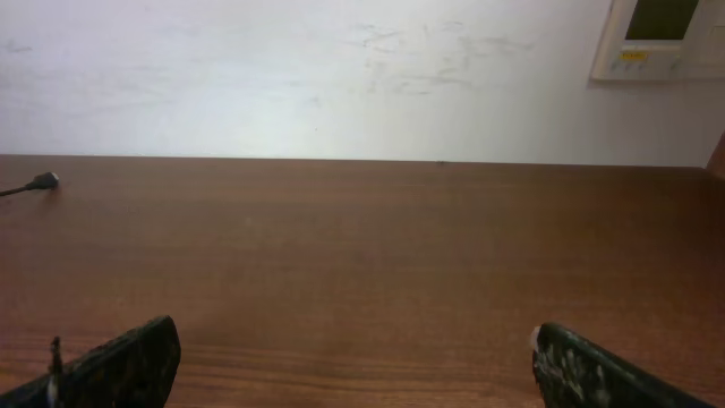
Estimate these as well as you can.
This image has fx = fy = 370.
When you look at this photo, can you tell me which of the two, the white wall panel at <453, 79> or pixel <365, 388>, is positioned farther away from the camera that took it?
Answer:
The white wall panel at <453, 79>
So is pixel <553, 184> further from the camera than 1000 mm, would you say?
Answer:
Nope
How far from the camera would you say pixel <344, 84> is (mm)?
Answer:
About 574 mm
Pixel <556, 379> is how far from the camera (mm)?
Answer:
About 85 mm
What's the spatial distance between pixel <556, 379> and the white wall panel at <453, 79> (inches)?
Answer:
About 21.3 in
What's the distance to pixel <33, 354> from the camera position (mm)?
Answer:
About 288 mm
